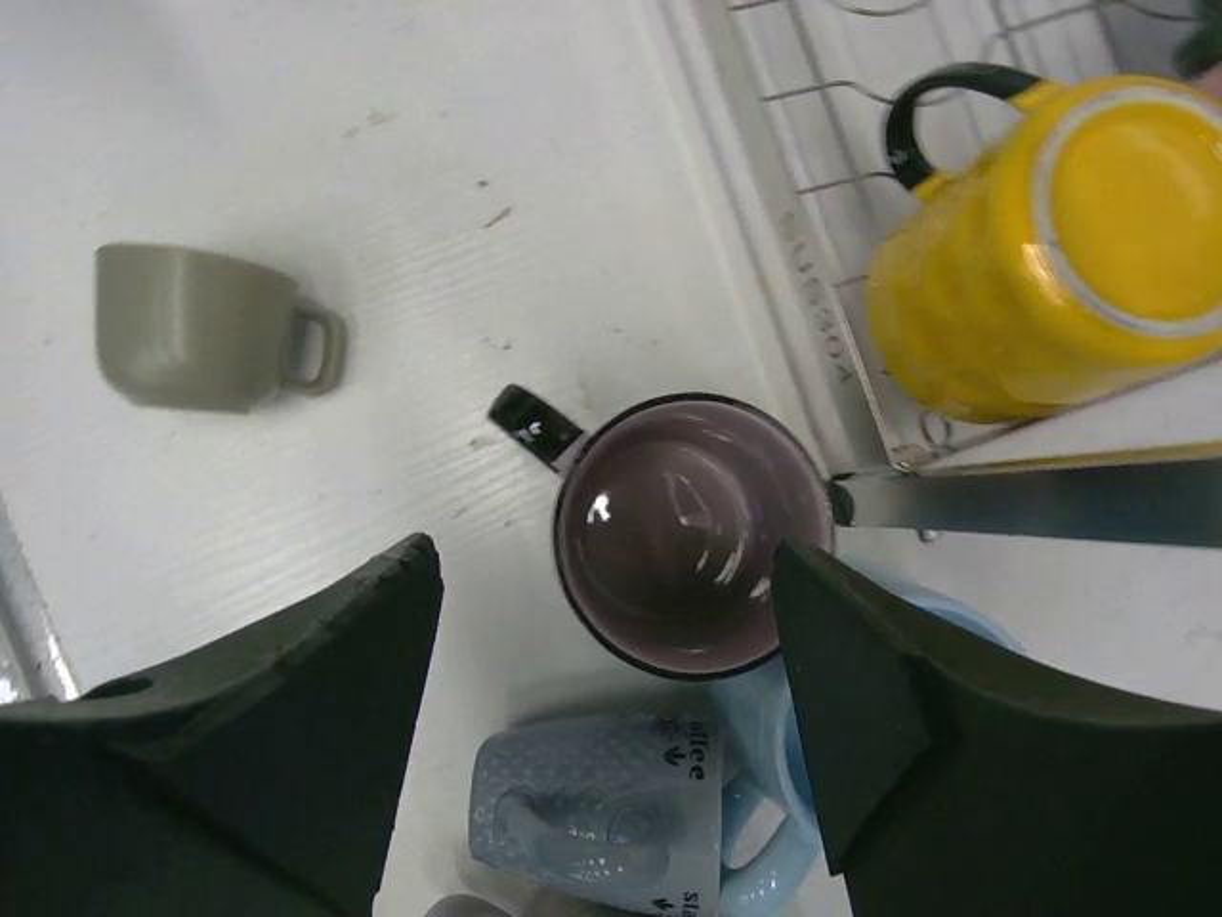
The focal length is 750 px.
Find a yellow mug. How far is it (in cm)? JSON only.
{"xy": [1051, 281], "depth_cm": 19.2}
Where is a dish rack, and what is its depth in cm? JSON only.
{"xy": [808, 71], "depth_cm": 33.3}
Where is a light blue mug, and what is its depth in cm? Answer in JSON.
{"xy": [753, 702], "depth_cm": 24.8}
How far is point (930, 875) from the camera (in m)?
0.08
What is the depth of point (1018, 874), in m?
0.07
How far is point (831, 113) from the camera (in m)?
0.33
